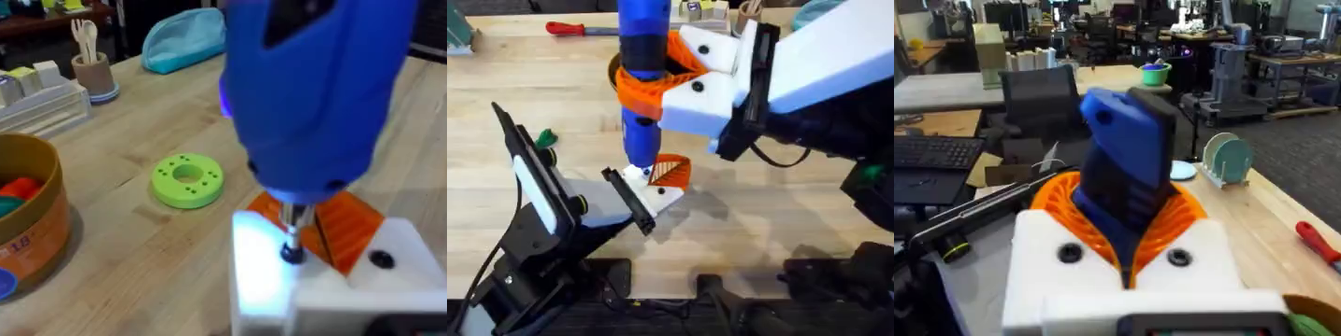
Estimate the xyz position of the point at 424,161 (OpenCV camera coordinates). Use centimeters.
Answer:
(28.7, -1.0, 49.2)

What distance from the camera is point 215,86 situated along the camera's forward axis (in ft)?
2.169

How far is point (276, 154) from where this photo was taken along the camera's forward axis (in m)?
0.109

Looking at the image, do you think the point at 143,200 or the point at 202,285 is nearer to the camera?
the point at 202,285

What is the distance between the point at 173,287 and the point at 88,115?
0.344m

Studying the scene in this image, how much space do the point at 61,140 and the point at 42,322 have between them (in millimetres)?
286

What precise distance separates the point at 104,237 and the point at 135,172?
11.2cm

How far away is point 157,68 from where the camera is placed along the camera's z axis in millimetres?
686

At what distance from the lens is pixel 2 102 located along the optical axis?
0.464 meters

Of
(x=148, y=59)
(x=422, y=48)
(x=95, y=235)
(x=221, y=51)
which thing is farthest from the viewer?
(x=422, y=48)

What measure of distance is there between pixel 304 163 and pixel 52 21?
59.04 inches

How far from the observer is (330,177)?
0.111 meters

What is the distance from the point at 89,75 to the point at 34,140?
0.263 metres

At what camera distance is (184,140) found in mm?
509

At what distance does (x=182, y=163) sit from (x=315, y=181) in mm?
333

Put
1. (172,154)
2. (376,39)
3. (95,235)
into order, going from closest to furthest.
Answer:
(376,39)
(95,235)
(172,154)

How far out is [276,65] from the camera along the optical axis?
0.309 feet

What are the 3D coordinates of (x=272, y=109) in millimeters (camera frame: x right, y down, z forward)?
(14, -17, 100)

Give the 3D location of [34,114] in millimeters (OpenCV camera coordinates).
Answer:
(-275, -78, 489)

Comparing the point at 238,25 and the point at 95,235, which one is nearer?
the point at 238,25

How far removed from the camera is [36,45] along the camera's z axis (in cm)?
308.4

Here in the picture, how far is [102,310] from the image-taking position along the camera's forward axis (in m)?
0.296

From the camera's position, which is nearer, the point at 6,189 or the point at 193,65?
the point at 6,189
